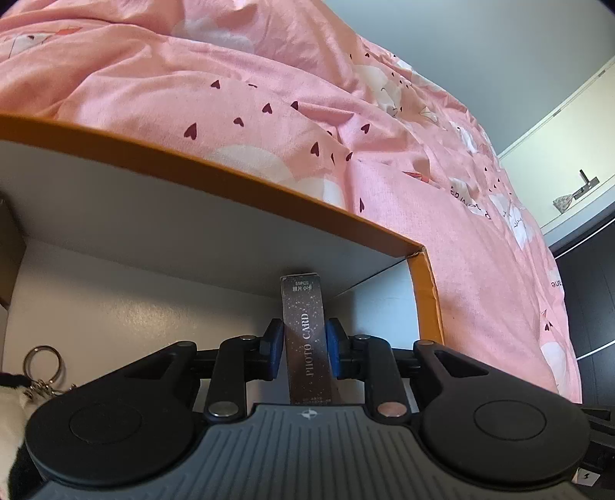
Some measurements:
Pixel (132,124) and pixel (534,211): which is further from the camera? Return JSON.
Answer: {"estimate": "pixel (534,211)"}
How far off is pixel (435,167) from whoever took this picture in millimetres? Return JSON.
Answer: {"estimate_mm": 445}
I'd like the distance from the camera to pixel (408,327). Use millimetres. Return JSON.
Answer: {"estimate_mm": 154}
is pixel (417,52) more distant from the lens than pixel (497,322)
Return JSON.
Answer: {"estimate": true}
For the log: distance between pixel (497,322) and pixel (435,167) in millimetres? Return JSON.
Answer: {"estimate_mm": 325}
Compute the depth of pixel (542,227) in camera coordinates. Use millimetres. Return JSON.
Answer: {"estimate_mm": 1559}
